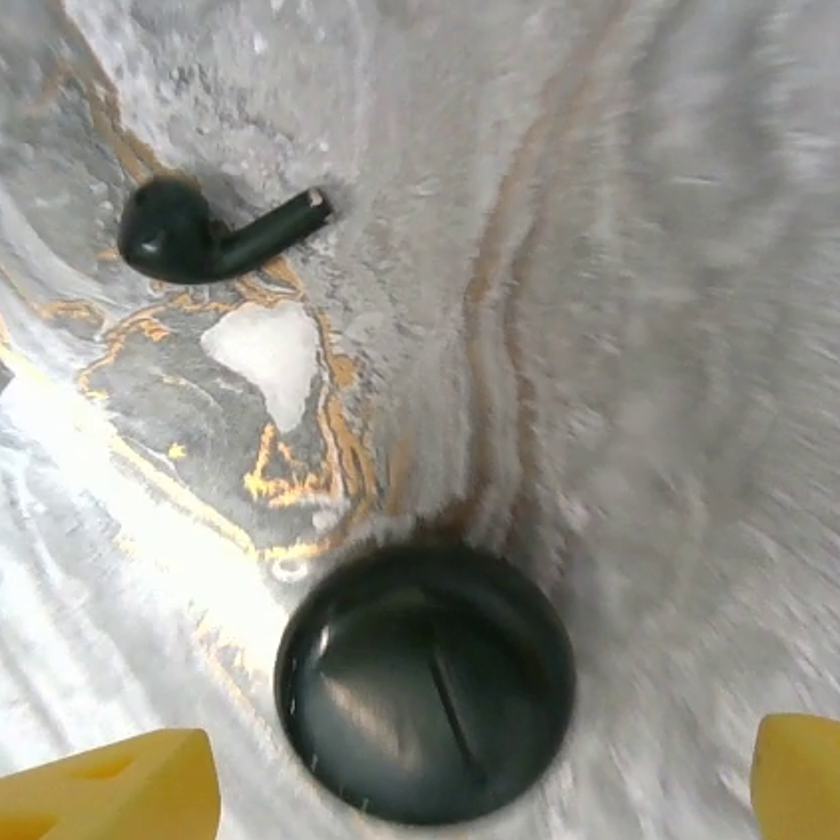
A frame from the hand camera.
Can you tell how far the charging case is from the camera?
Answer: 11.8 cm
How broad is the charging case?
Answer: 4.8 cm
